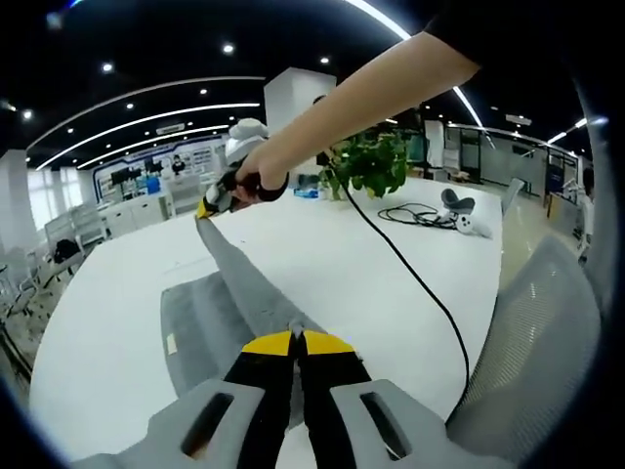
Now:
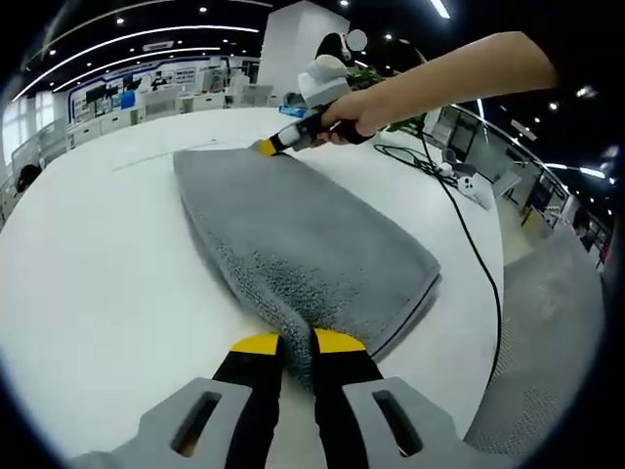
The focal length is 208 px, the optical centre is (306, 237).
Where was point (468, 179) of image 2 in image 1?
[464, 217]
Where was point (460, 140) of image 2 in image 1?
[469, 158]
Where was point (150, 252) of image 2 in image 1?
[219, 337]
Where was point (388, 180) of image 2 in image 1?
[384, 251]
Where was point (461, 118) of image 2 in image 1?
[463, 135]
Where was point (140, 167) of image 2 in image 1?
[190, 272]
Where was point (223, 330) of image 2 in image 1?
hidden
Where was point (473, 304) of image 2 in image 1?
[446, 341]
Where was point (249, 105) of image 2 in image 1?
hidden
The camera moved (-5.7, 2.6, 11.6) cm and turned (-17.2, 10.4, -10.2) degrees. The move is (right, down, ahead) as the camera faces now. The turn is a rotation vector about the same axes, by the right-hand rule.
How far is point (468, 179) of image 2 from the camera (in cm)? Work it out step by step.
Match in image 1: (464, 217)
Lens distortion: too large to triangulate
Depth by eye ≈ 46.7 cm
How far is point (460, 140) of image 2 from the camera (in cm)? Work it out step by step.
Match in image 1: (469, 158)
Lens distortion: too large to triangulate
Depth by eye ≈ 437.9 cm
